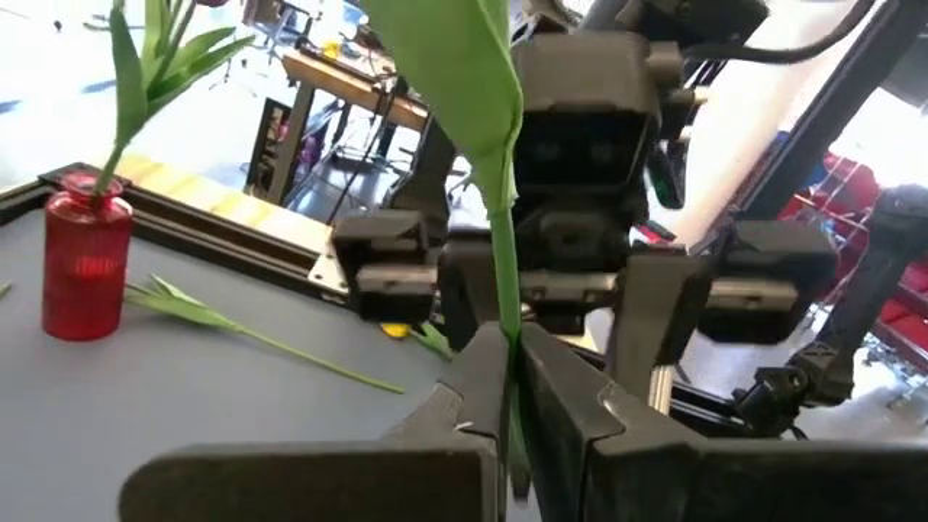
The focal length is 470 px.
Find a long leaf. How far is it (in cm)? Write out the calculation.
Location: (171, 87)
Endpoints: (150, 103), (233, 42)
Size in pixels = √((233 − 150)² + (103 − 42)²) = 103 px
Real size ≈ 7.0 cm
Distance = focal length × real size ÷ size in pixels = 470 × 7.0 ÷ 103 = 31.9 cm
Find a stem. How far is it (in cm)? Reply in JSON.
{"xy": [255, 335], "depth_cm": 46.2}
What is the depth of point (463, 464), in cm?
3.5
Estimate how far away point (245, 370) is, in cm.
42.4
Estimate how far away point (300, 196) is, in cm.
232.1
